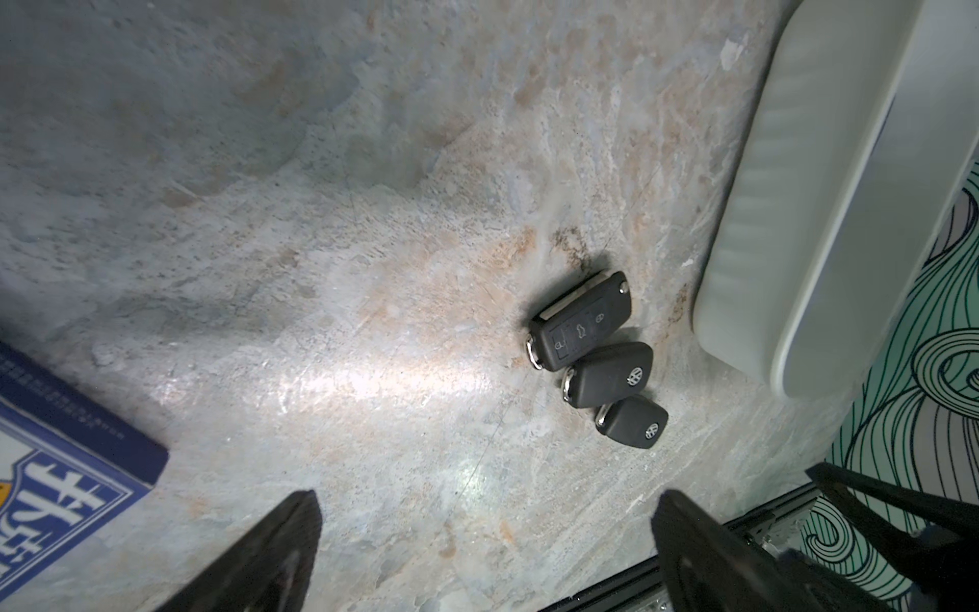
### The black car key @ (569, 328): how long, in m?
0.065

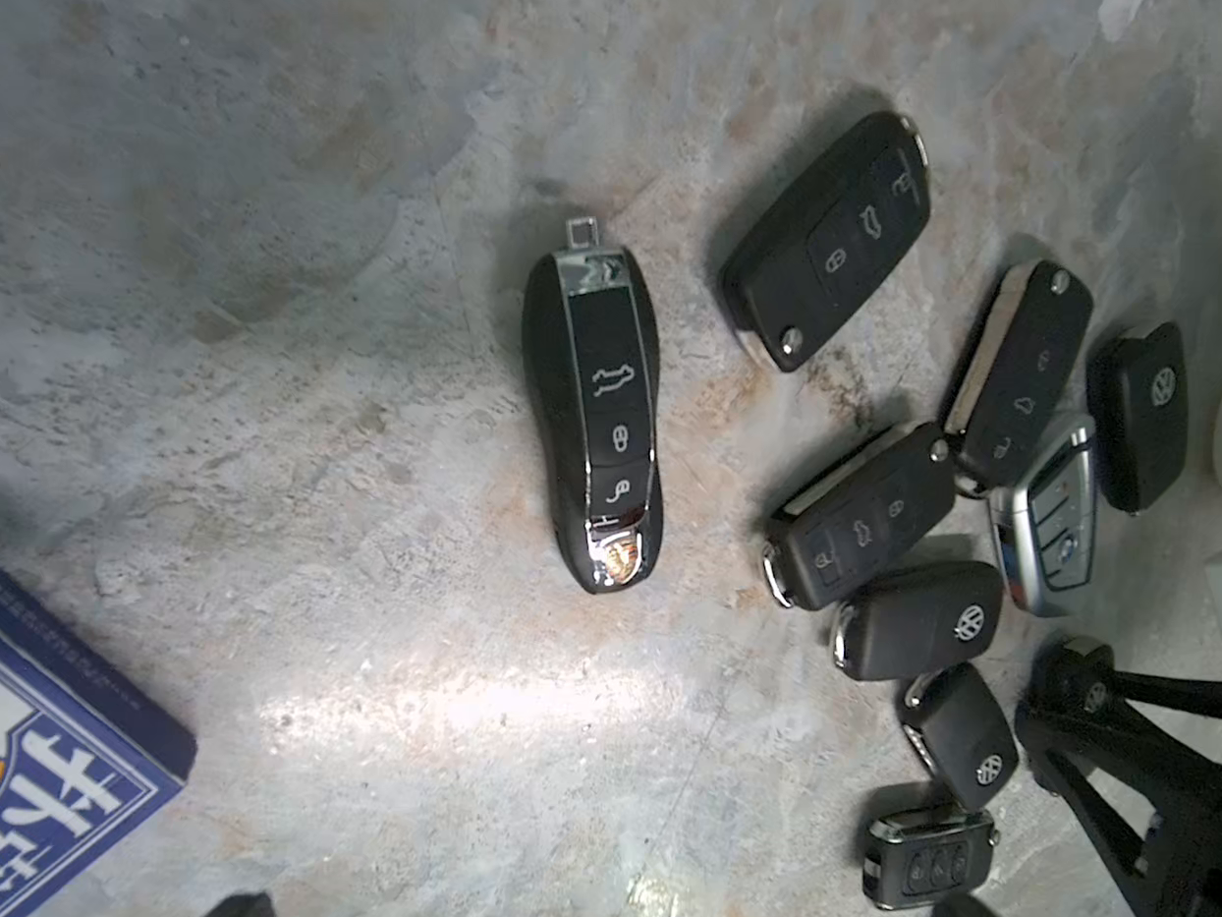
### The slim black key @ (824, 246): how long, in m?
0.065

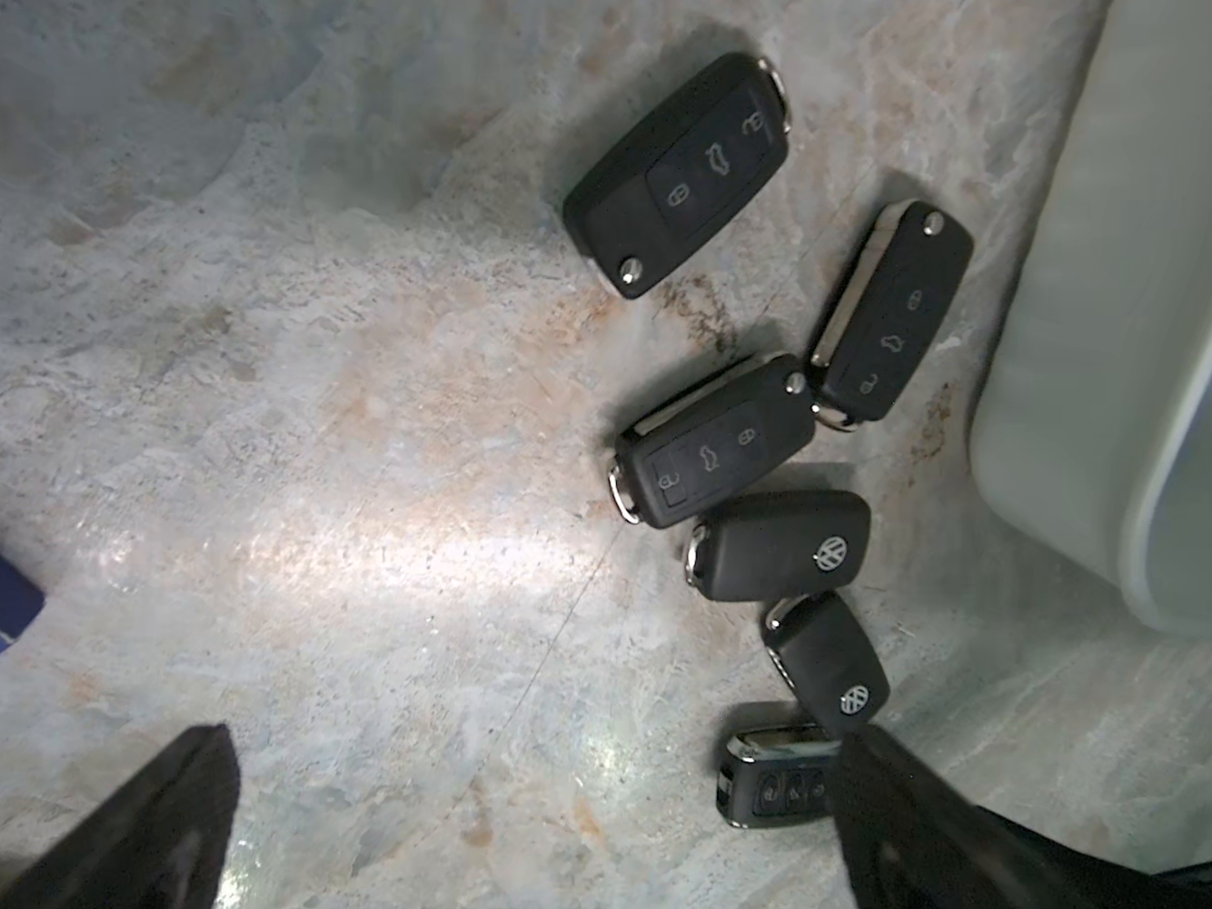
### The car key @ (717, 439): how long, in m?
0.067

